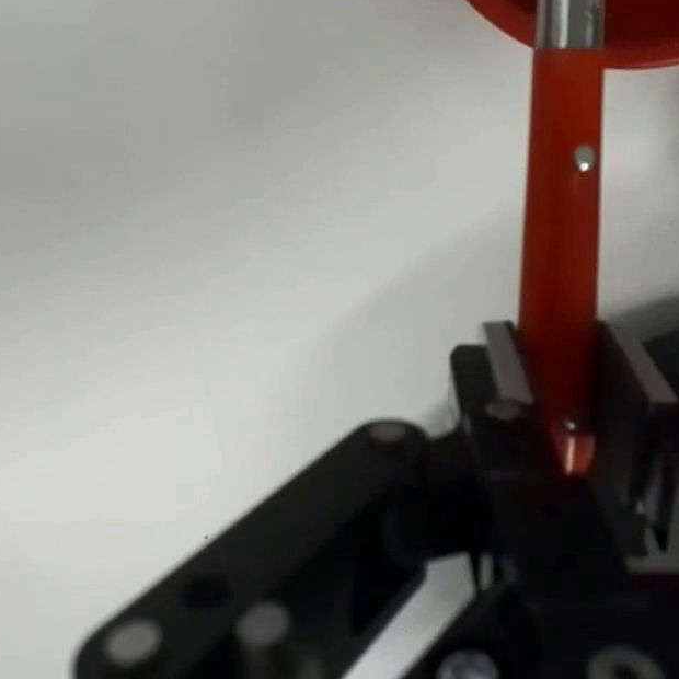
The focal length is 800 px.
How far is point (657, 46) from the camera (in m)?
0.233
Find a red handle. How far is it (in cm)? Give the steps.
Pixel: (557, 326)
Opposite edges: (522, 259), (597, 260)
Apparent size = sqrt((597 - 522)^2 + (260 - 259)^2) = 75 px
Real size: about 1.5 cm
Depth = focal length * real size / apparent size = 800 * 1.5 / 75 = 16.0 cm
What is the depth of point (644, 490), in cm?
13.4
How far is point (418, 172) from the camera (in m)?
0.301
